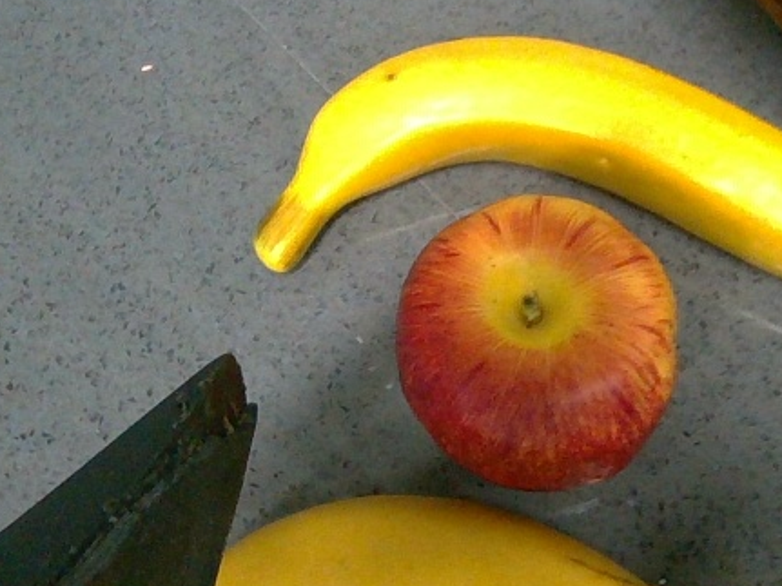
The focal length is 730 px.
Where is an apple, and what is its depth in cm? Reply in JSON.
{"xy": [537, 312], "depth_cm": 15.9}
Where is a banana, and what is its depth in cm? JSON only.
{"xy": [596, 117], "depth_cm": 21.5}
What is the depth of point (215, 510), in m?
0.088
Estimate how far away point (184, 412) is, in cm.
8.3
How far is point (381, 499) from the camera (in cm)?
17.4
